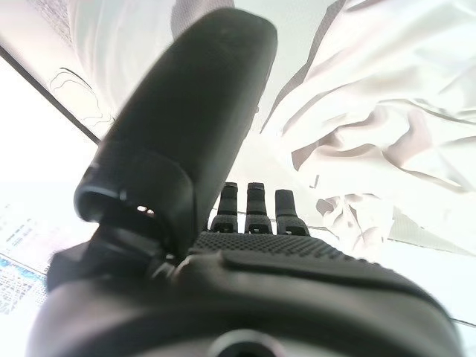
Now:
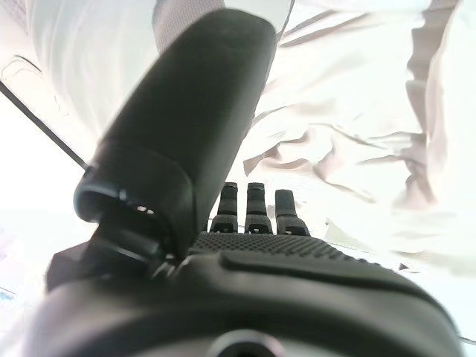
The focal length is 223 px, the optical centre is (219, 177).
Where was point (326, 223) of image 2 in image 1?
[393, 218]
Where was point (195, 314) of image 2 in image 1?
on the gripper
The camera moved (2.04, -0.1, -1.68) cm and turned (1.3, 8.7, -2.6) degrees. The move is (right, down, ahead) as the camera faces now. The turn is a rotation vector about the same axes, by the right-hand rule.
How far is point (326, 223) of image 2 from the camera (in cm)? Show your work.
Match in image 1: (393, 218)
Lens distortion: small
Without the rotation = (393, 218) rotated by (-1.3, -8.7, 2.6) degrees = (343, 225)
Disparity in x = 343 - 326 = 17 px
Pixels from centre = 343 - 219 = 124 px
Depth = (focal length * move right - pixels from centre * move ahead) / disparity = (223 * 2.04 - 124 * (-1.68)) / 17 = (454.92 - (-208.32)) / 17 = 663.24 / 17 = 39.0 cm
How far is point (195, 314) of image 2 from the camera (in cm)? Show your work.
Match in image 1: it moves with the camera, so can't triangulate
Depth by eye ~ 4.8 cm
